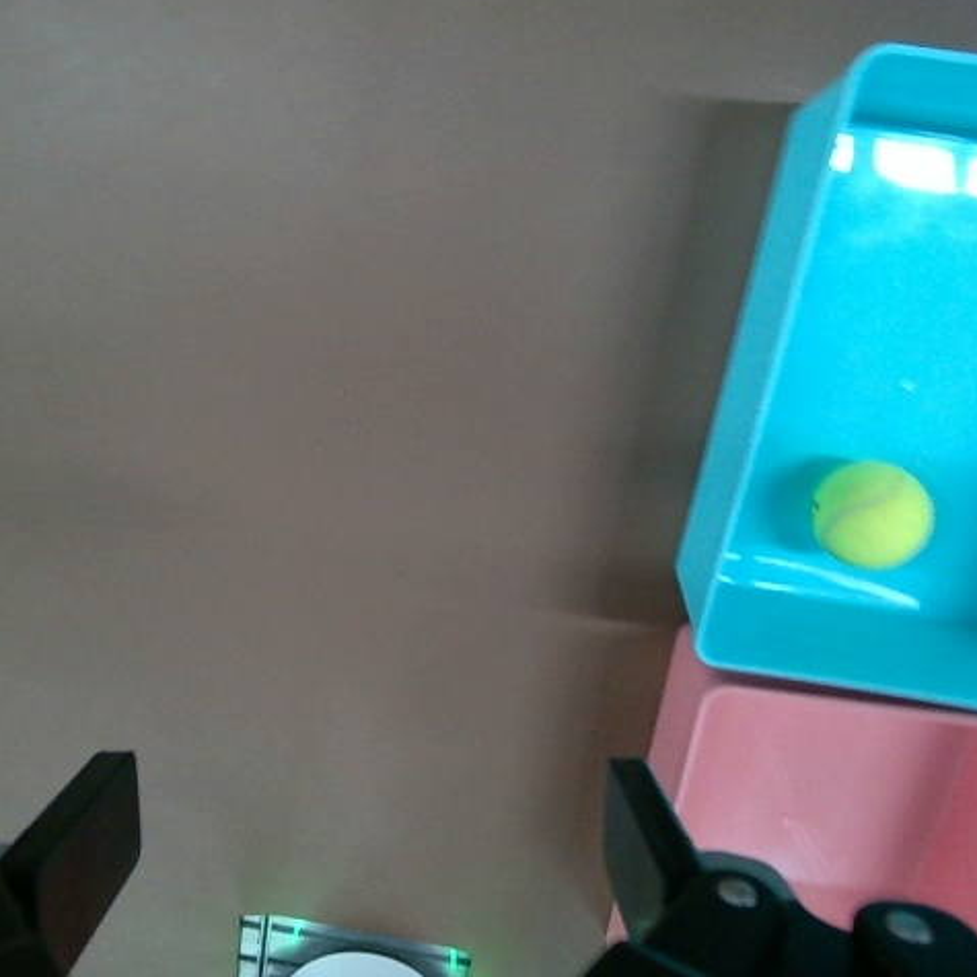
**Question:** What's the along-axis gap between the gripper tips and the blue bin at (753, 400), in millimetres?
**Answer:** 273

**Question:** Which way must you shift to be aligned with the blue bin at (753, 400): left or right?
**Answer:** right

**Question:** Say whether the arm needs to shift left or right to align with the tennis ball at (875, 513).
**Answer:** right

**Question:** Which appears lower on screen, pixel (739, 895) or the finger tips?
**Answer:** pixel (739, 895)

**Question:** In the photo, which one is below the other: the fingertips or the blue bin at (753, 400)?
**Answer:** the fingertips

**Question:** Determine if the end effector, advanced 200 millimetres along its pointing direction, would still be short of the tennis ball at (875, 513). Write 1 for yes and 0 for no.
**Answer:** 1

